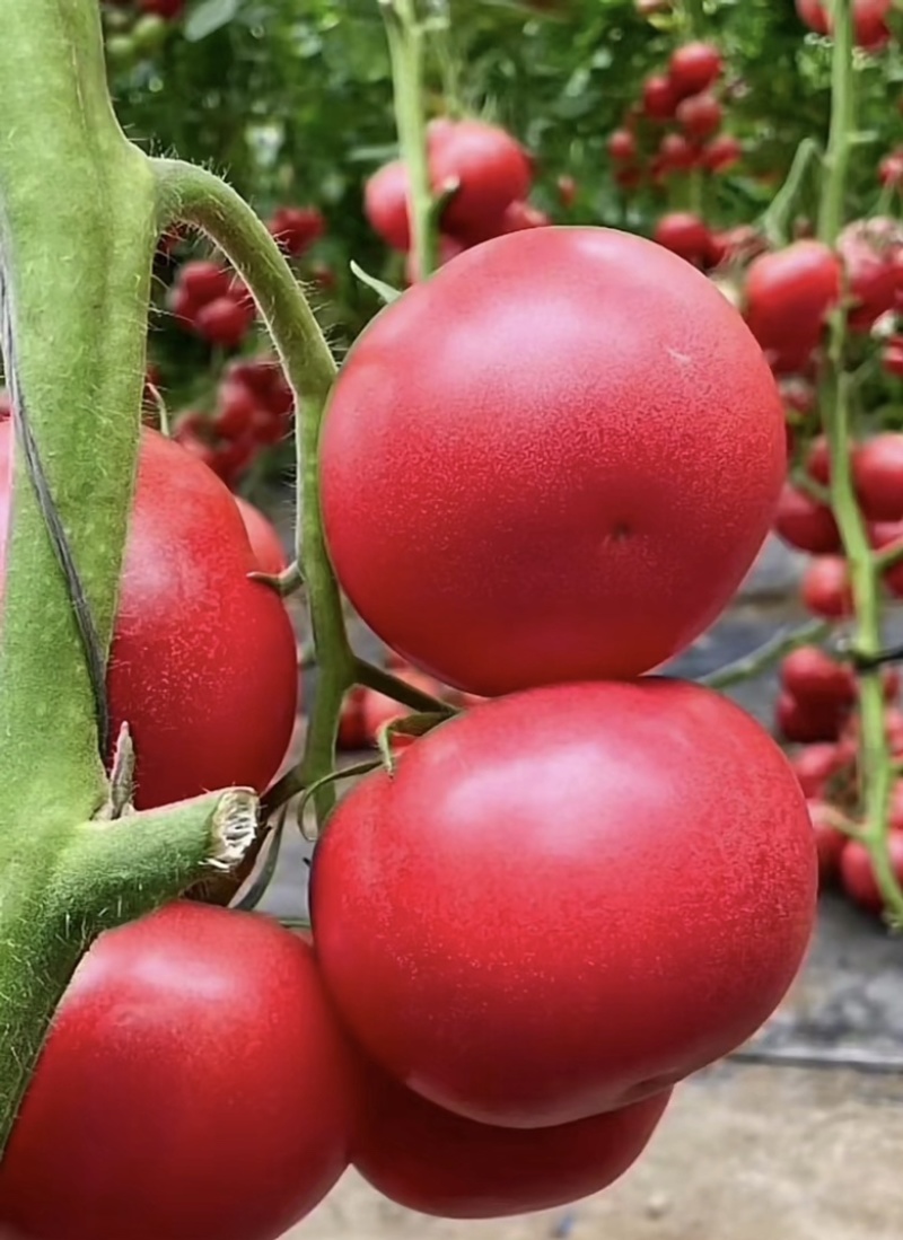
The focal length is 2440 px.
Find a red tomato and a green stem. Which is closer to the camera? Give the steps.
Red tomato: pixel (566, 899), depth ≈ 38.8 cm
Green stem: pixel (309, 403), depth ≈ 42.9 cm
Depths: 38.8 < 42.9
Closer to the camera: red tomato
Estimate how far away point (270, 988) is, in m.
0.408
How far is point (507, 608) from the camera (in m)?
0.400
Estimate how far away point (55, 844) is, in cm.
34.0
